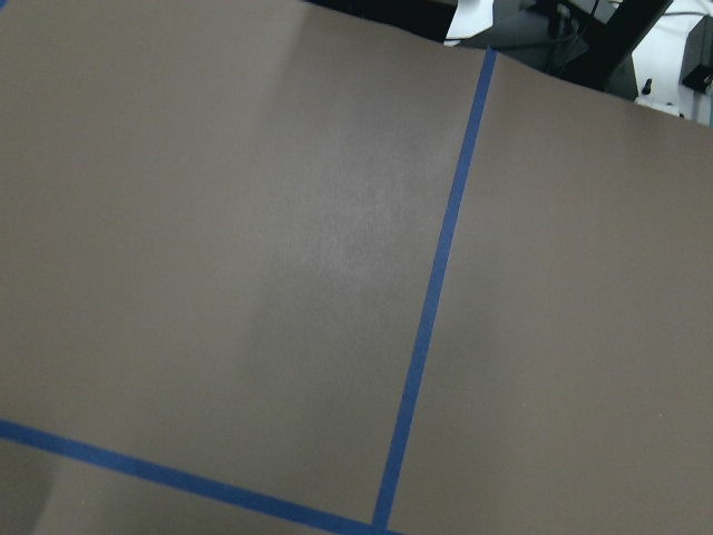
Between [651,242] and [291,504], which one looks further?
[651,242]

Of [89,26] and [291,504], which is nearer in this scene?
[291,504]

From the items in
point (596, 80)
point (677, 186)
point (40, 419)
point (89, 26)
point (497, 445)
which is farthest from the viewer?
point (596, 80)

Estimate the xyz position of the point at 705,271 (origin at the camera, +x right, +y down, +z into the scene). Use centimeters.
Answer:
(28.7, 0.5, 42.2)

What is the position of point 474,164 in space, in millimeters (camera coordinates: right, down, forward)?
(97, -84, 425)

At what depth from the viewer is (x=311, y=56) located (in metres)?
0.440

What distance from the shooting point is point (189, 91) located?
0.409m

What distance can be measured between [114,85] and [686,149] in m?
0.496

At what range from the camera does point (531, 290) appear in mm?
391

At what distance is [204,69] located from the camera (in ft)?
1.372

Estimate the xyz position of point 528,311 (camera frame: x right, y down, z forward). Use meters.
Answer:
(0.129, 0.034, 0.385)

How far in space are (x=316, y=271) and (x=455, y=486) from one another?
0.561 feet

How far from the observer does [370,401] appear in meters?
0.343

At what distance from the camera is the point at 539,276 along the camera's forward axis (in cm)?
39.7

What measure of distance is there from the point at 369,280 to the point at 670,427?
0.241 meters

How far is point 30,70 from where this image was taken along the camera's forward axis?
15.51 inches

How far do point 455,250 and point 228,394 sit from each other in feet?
0.637

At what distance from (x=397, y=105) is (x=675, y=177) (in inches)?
10.05

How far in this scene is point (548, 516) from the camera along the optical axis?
13.19 inches

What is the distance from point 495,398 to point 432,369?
0.157 ft

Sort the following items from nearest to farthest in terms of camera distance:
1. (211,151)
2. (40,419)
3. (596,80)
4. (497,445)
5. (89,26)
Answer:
(40,419)
(497,445)
(211,151)
(89,26)
(596,80)

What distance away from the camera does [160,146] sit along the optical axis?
387mm

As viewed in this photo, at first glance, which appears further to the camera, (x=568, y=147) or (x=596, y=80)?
(x=596, y=80)
